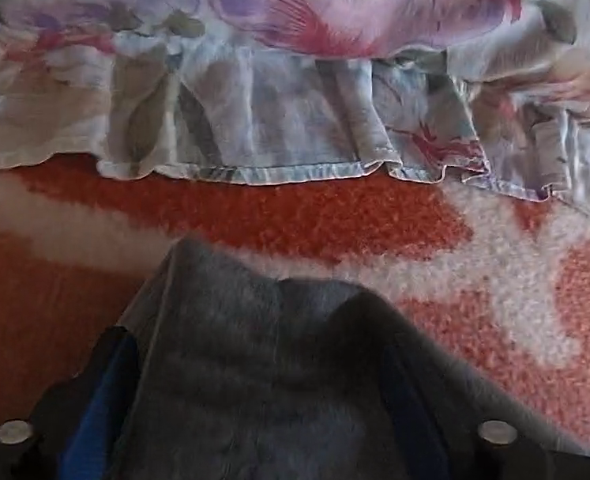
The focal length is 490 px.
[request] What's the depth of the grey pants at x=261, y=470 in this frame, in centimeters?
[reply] 12.6 cm
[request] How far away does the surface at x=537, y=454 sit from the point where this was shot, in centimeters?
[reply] 7.0 cm
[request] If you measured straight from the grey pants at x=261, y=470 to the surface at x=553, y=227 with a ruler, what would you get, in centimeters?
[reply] 17.1 cm
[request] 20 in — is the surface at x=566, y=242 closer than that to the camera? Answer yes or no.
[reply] Yes
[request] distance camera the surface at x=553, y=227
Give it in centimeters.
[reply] 20.9 cm
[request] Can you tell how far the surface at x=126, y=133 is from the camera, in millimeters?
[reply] 146 mm
